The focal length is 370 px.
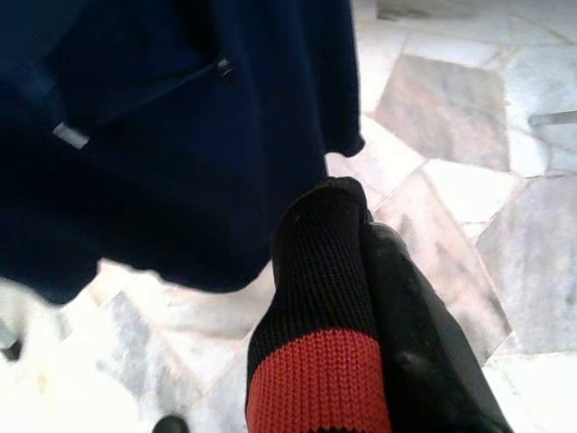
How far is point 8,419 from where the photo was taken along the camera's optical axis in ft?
2.21

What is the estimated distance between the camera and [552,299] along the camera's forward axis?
25.36 inches

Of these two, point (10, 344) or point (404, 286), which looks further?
point (10, 344)

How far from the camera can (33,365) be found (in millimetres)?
703

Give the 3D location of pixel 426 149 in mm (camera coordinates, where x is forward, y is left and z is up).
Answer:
(792, -300, 136)

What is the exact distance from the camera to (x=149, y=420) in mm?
642

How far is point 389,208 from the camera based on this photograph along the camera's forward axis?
0.74 m

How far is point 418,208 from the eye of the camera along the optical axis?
2.429ft

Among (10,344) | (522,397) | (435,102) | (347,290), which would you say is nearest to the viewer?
(347,290)

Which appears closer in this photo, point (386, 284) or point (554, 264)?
point (386, 284)

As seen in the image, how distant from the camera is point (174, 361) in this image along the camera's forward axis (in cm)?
67.2

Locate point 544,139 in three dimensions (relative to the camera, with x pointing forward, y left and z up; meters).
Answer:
(0.775, -0.545, 0.155)

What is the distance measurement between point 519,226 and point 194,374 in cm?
67.8

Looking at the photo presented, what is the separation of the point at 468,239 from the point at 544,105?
1.240 feet

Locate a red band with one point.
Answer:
(320, 362)

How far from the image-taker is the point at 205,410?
63.6 cm

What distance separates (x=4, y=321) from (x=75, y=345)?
0.578ft

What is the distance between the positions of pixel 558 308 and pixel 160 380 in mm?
724
